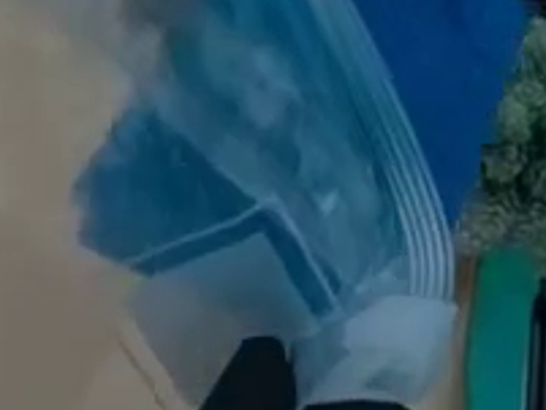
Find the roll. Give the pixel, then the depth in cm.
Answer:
(433, 4), 12.1 cm

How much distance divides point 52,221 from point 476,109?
0.894 ft

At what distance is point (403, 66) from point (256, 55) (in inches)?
0.77

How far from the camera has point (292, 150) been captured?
11.8cm

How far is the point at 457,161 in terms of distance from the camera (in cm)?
12.1

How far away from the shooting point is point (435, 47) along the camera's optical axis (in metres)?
0.120

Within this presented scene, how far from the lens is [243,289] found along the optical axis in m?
0.117

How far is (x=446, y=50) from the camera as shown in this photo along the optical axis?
12.1 cm

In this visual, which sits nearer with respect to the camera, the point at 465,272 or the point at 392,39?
the point at 392,39

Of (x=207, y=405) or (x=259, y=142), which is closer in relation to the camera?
(x=207, y=405)

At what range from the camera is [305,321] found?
0.376ft

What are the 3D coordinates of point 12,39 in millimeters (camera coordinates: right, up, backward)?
(-120, 76, -398)

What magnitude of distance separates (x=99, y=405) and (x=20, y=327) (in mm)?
43

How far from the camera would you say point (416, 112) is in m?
0.119

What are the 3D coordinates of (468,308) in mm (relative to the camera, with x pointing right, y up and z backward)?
(116, -62, -534)

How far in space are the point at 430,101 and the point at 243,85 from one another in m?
0.025

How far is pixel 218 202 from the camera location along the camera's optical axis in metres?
0.119
